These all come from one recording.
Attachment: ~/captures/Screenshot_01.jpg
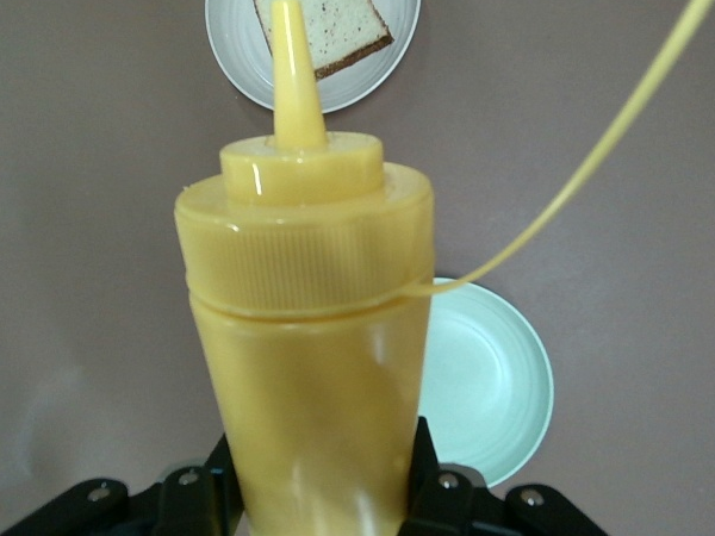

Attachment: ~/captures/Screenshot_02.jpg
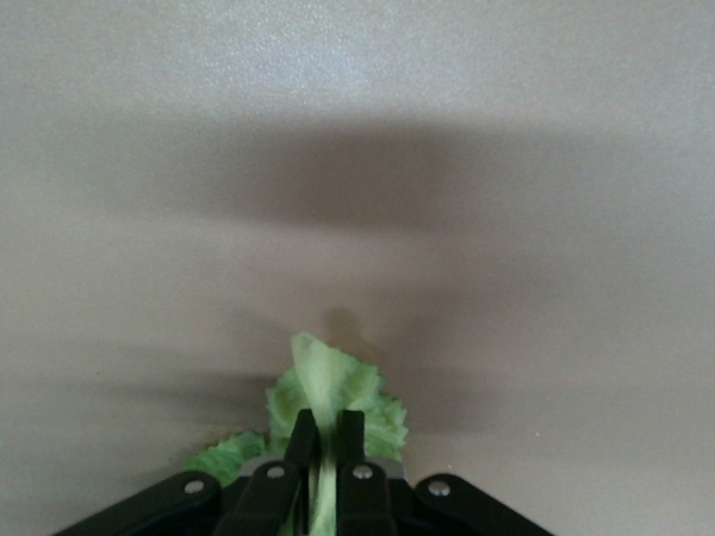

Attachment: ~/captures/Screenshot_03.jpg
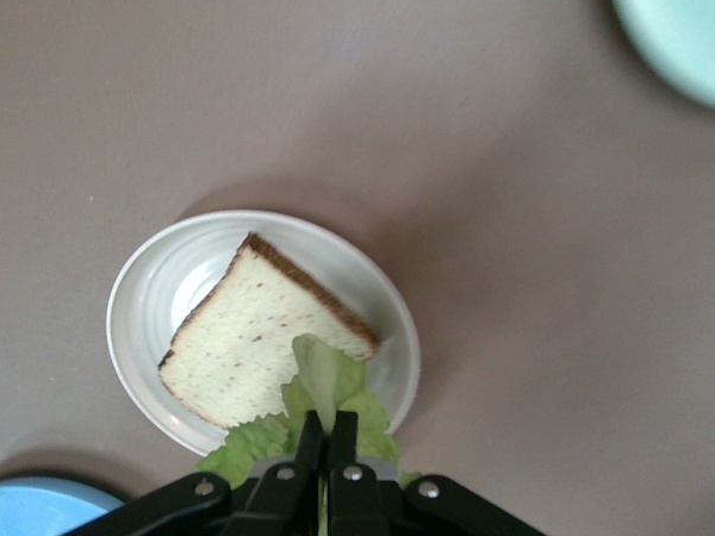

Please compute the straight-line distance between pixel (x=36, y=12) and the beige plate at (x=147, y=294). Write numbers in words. sixteen centimetres
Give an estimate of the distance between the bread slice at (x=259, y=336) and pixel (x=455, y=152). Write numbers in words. sixteen centimetres
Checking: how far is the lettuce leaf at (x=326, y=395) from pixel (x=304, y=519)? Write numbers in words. four centimetres
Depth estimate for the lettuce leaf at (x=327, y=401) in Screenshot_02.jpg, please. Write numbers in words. fifteen centimetres
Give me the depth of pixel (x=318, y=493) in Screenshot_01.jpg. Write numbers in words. twelve centimetres
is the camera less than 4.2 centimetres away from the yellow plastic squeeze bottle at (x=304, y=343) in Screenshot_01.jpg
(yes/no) no
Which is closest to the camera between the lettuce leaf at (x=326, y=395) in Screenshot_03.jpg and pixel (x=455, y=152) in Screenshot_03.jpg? the lettuce leaf at (x=326, y=395) in Screenshot_03.jpg
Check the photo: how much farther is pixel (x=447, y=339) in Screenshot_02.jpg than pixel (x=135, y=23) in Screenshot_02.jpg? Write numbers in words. three centimetres
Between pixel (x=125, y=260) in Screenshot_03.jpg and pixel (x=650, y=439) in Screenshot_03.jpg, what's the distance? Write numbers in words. thirty-eight centimetres
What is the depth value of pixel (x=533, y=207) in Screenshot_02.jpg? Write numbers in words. fifteen centimetres
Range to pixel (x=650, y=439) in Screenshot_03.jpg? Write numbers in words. thirty-two centimetres
